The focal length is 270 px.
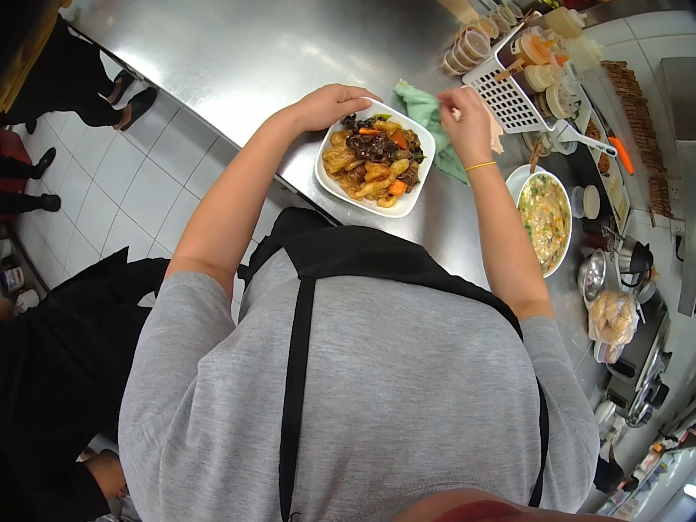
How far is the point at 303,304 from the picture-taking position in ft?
0.501

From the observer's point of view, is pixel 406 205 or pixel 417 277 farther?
pixel 406 205

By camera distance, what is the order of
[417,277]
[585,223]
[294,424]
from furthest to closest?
[585,223] → [417,277] → [294,424]

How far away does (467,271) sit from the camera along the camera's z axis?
1.484 feet

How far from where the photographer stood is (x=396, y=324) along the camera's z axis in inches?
6.65

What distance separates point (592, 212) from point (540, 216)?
25.0cm

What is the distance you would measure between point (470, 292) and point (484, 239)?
152 mm

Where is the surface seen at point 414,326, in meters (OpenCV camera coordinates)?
(0.045, 0.044, 0.174)

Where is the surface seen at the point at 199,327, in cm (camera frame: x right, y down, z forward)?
(-11.0, 4.8, 17.1)

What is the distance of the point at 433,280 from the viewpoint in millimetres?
202

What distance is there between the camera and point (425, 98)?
0.329 metres

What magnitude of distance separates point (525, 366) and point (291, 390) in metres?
0.169

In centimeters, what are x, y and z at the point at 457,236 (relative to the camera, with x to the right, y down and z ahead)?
(19.7, -4.5, 45.4)

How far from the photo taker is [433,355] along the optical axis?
163 millimetres

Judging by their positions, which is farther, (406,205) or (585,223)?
(585,223)

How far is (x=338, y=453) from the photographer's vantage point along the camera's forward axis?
0.352ft

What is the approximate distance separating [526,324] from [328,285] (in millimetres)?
229

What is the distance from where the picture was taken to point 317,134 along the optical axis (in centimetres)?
35.6

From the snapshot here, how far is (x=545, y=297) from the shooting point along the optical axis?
0.261 metres

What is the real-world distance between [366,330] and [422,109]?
33.6cm

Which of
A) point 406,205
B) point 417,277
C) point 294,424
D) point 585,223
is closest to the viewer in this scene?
point 294,424

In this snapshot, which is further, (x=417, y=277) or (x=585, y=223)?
(x=585, y=223)

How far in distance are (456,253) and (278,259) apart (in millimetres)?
314
